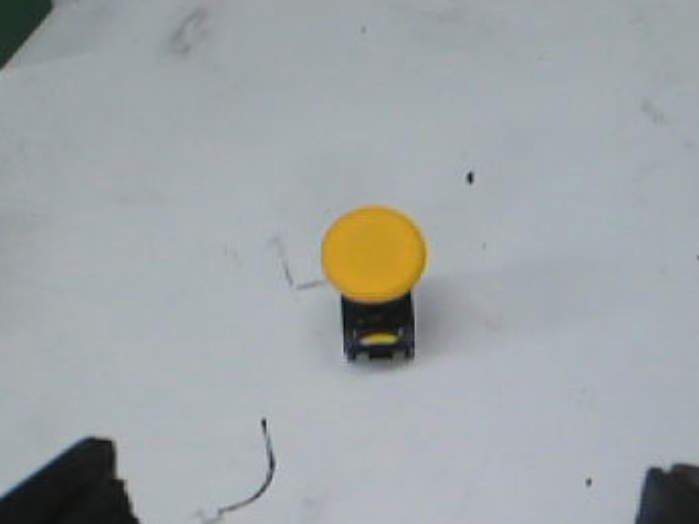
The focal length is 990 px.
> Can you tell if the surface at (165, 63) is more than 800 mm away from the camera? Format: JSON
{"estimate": false}
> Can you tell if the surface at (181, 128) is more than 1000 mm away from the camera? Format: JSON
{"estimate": false}
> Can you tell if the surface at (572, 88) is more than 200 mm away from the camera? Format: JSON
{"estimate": true}
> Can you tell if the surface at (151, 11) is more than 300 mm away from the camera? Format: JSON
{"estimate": true}
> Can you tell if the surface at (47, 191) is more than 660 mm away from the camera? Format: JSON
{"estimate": false}
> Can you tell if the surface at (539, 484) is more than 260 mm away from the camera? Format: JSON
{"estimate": true}
